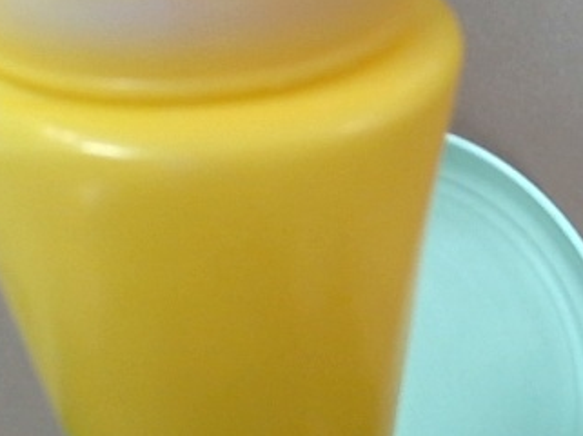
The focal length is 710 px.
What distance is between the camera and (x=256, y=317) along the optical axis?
0.245 feet

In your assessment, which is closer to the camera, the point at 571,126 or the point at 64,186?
the point at 64,186

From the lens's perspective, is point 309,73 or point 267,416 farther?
point 309,73

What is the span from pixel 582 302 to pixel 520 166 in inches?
2.18

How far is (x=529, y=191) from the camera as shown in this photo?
226mm

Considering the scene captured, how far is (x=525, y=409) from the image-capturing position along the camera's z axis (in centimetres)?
23.7

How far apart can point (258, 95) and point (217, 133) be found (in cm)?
1.1

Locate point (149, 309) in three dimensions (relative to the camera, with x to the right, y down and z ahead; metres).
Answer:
(-0.015, 0.010, 0.076)

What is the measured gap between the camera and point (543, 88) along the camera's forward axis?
250 mm

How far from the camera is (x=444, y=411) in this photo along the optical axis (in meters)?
0.252

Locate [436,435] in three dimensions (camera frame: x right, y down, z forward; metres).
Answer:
(0.052, 0.078, 0.252)

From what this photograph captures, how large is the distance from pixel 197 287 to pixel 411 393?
20.0 cm

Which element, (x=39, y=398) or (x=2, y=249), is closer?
(x=2, y=249)

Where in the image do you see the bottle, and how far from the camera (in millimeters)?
[215,302], 74 millimeters

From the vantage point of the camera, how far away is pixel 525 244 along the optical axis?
0.778 feet

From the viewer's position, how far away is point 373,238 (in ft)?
0.684

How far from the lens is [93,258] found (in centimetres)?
7.5
